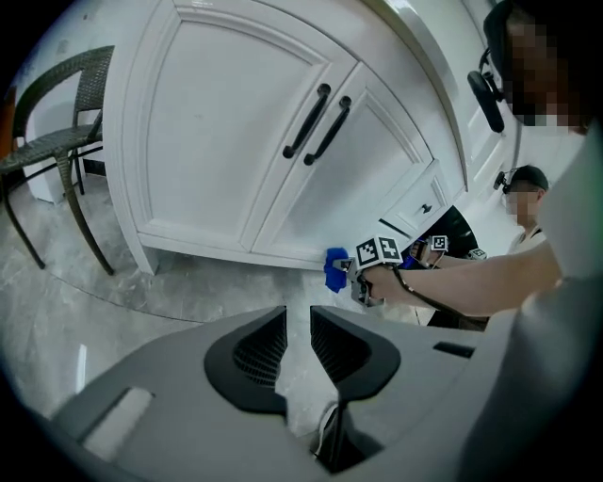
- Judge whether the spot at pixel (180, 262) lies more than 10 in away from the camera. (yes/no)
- Yes
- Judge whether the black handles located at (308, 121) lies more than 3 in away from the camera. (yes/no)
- Yes
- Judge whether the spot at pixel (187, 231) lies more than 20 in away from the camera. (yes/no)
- No
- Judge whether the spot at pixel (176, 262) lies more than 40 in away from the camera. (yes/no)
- No
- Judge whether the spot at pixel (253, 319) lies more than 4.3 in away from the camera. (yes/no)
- No
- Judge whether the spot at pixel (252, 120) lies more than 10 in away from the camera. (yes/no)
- No
